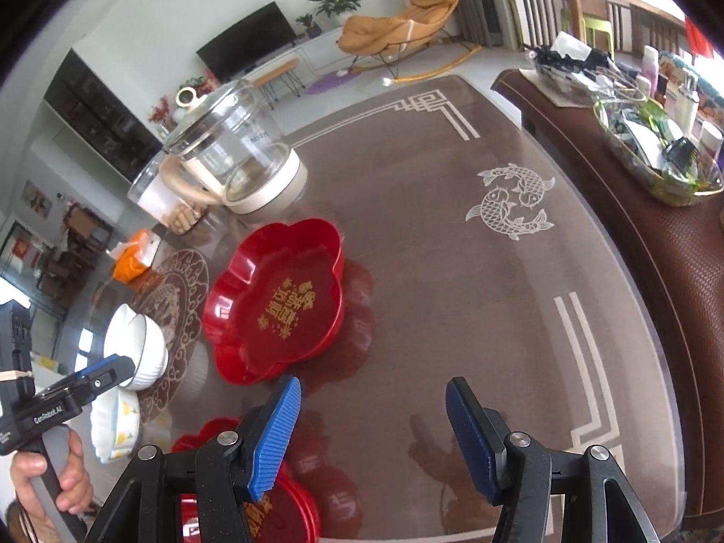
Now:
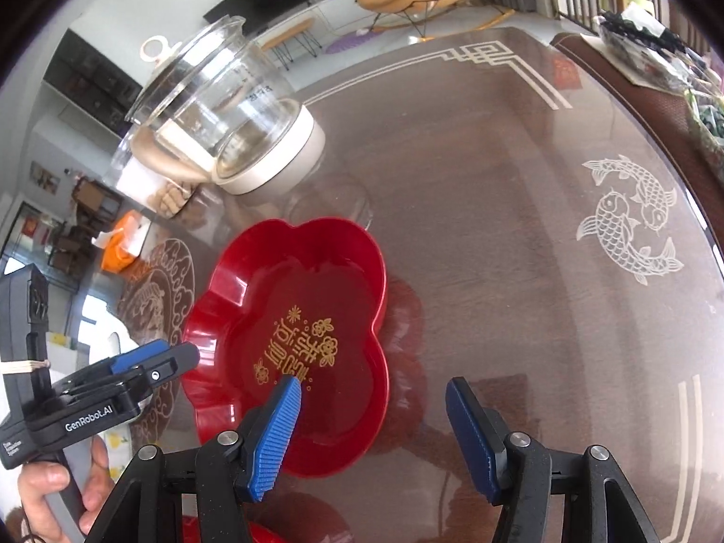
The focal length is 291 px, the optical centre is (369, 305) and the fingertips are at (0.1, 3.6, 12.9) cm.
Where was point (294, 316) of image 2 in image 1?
[287, 283]
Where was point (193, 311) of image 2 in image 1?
[211, 291]
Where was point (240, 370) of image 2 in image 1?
[247, 324]
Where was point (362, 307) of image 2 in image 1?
[330, 272]
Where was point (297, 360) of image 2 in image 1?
[288, 309]
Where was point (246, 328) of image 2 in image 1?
[252, 297]
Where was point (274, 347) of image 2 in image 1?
[273, 305]
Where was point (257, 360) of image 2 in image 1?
[260, 316]
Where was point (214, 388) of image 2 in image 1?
[227, 337]
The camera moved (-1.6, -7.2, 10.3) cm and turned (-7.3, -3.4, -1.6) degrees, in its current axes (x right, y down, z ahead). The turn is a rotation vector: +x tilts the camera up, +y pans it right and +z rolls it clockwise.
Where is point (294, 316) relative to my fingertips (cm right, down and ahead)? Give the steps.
In image 1: (287, 283)
Lens distortion: small
Corrected for the turn = (287, 283) rotated by (7.3, 3.4, 1.6) degrees = (305, 244)
Disparity in y = 244 - 316 = -72 px
Pixels from centre = 244 - 305 = -61 px
Depth = (focal length * move down - pixels from centre * move ahead) / disparity = (291 * (-7.2) - (-61) * 10.3) / (-72) = (-2095.2 - (-628.3)) / (-72) = -1466.9 / (-72) = 20.4 cm
Right of the camera = (x - centre x) * depth / focal length = (294 - 369) * 20.4 / 291 = -5.3 cm
Down from the camera = (y - centre y) * depth / focal length = (316 - 305) * 20.4 / 291 = 0.8 cm
Offset = (right, down, depth) - fingertips = (-5.3, 0.8, 20.4) - (0.1, 3.6, 12.9) = (-5.4, -2.8, 7.5) cm
Between the fingers? no
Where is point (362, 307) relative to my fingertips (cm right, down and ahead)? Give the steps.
In image 1: (330, 272)
Lens distortion: small
Corrected for the turn = (330, 272) rotated by (7.3, 3.4, 1.6) degrees = (348, 233)
Disparity in y = 233 - 307 = -74 px
Pixels from centre = 233 - 305 = -72 px
Depth = (focal length * move down - pixels from centre * move ahead) / disparity = (291 * (-7.2) - (-72) * 10.3) / (-74) = (-2095.2 - (-741.6)) / (-74) = -1353.6 / (-74) = 18.3 cm
Right of the camera = (x - centre x) * depth / focal length = (362 - 369) * 18.3 / 291 = -0.4 cm
Down from the camera = (y - centre y) * depth / focal length = (307 - 305) * 18.3 / 291 = 0.1 cm
Offset = (right, down, depth) - fingertips = (-0.4, 0.1, 18.3) - (0.1, 3.6, 12.9) = (-0.5, -3.5, 5.4) cm
Between the fingers? no
